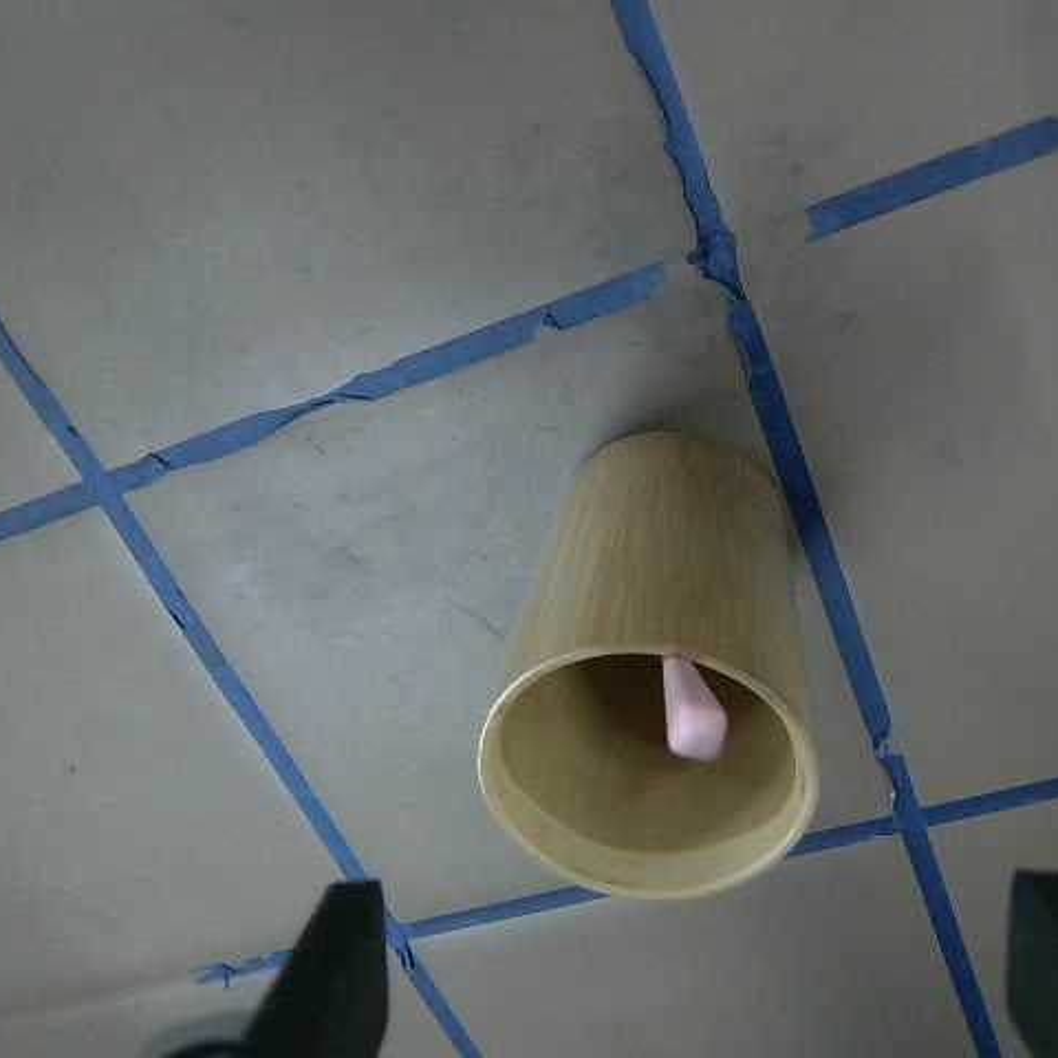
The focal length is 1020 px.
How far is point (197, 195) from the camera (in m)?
0.322
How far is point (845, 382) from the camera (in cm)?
33.1
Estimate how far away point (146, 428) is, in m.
0.362
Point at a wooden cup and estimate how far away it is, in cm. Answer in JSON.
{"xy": [653, 583], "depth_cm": 25.5}
